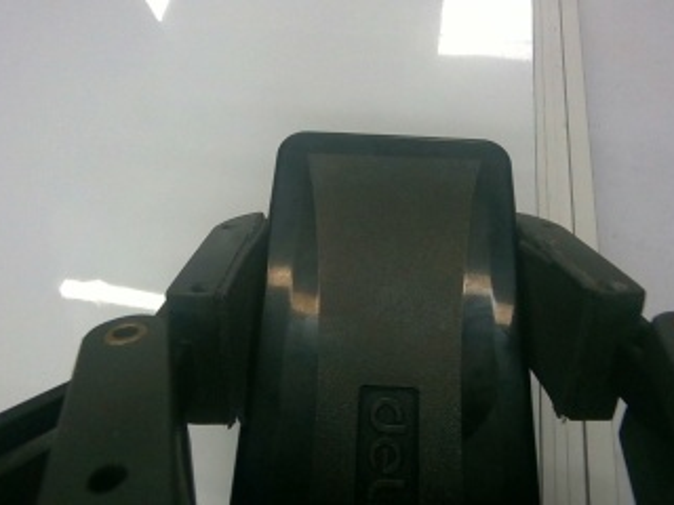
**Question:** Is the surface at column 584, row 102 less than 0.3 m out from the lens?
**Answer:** yes

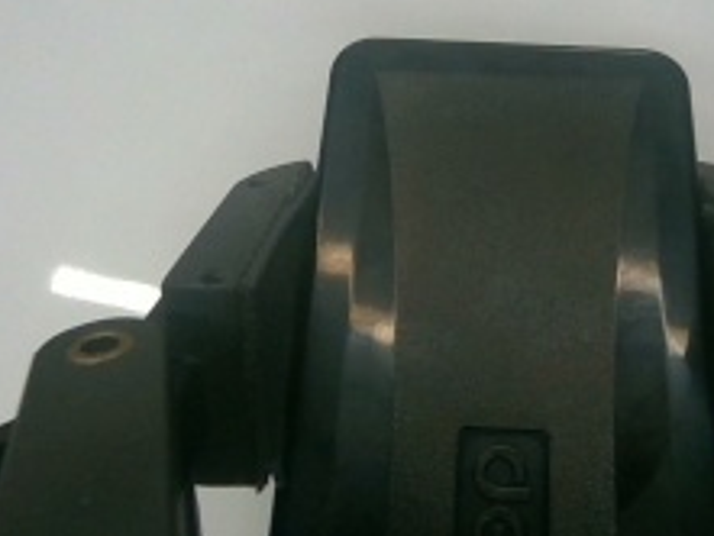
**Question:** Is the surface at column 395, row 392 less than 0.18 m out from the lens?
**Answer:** yes

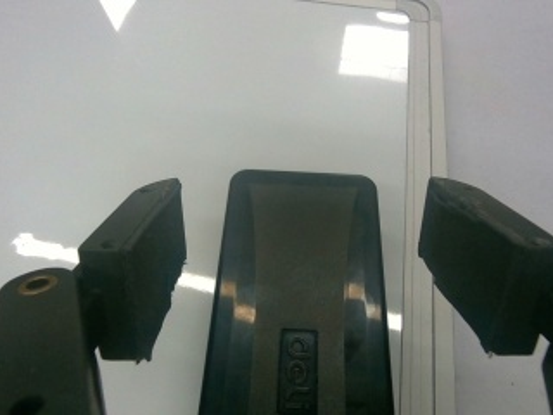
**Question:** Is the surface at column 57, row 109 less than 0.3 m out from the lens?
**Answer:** yes

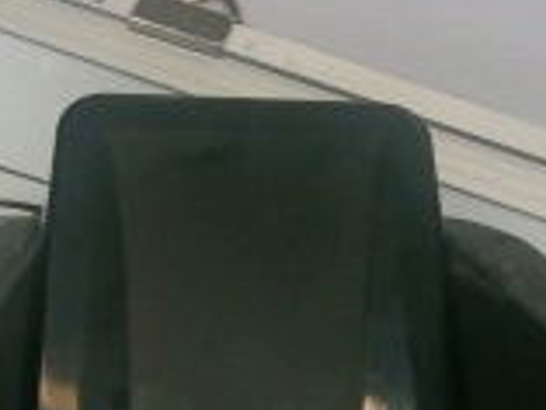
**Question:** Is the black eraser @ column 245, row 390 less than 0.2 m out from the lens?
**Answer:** yes

